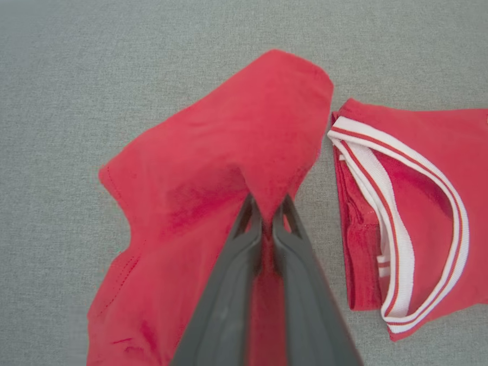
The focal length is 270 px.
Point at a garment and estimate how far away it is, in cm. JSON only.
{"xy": [466, 236], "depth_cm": 19.2}
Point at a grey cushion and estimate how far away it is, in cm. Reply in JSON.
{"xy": [63, 71], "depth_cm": 26.4}
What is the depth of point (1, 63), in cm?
27.1
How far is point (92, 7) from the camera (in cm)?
30.8
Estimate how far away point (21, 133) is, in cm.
23.9
